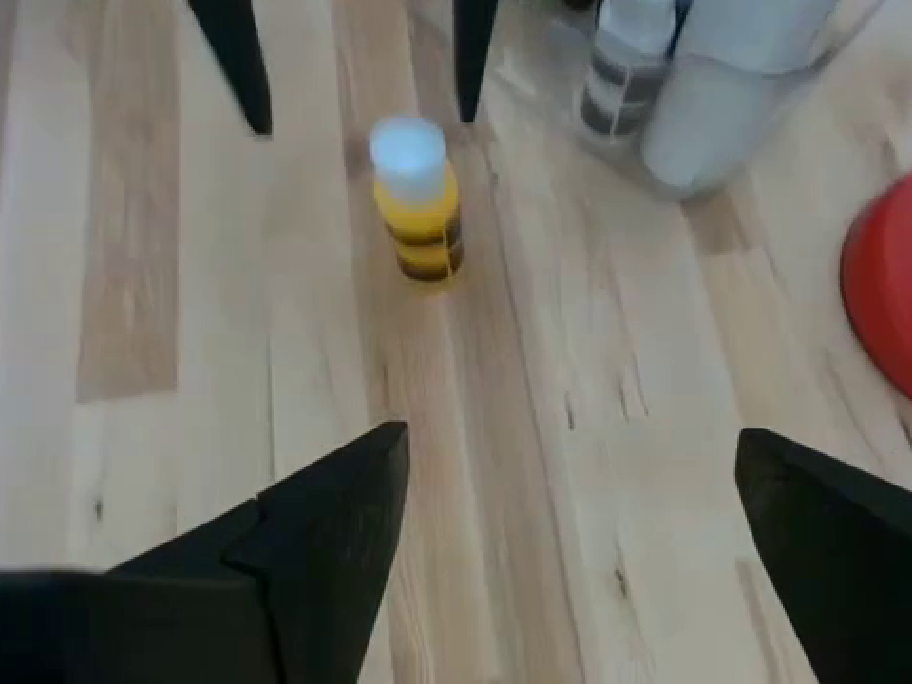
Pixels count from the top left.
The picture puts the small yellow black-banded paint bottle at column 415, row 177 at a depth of 22.1 cm.
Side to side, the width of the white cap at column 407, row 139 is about 2.6 cm.
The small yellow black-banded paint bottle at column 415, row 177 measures 3.2 cm across.
